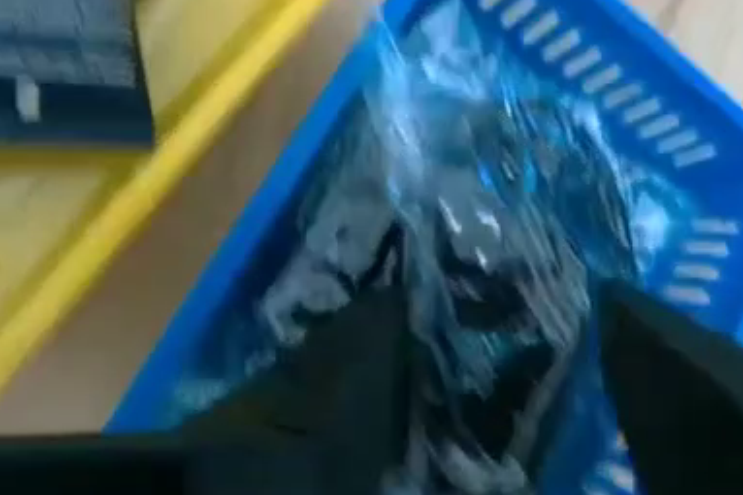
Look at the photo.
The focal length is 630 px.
distance from fingertips to the blue tray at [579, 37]: 7.3 centimetres
